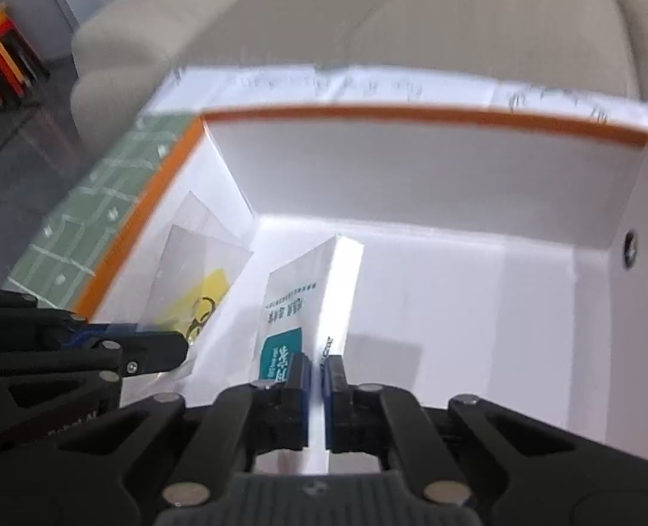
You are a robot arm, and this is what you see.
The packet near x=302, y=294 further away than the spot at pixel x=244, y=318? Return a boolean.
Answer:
false
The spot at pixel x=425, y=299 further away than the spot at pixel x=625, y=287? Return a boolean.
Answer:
true
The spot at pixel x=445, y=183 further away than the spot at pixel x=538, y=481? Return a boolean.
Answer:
true
